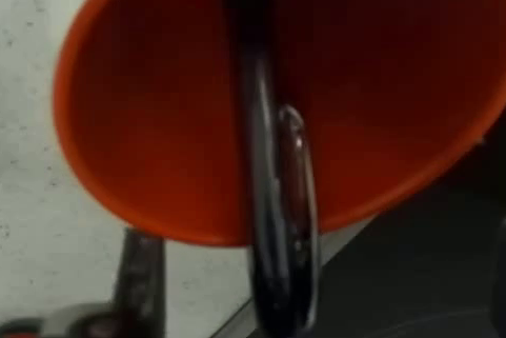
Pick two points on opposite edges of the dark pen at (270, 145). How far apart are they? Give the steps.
Physical size ≈ 1.4 cm
Edges: (240, 149), (307, 142)
Size in the image = √((307 − 240)² + (149 − 142)²) = 67 px
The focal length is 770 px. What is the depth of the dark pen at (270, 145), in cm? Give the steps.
Depth = focal length × physical size / size in the image = 770 × 1.4 / 67 = 16.1 cm
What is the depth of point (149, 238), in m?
0.15
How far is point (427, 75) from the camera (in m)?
0.15
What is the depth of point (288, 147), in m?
0.16
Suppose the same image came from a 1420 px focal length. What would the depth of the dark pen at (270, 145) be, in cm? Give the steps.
Depth = focal length × physical size / size in the image = 1420 × 1.4 / 67 = 29.7 cm
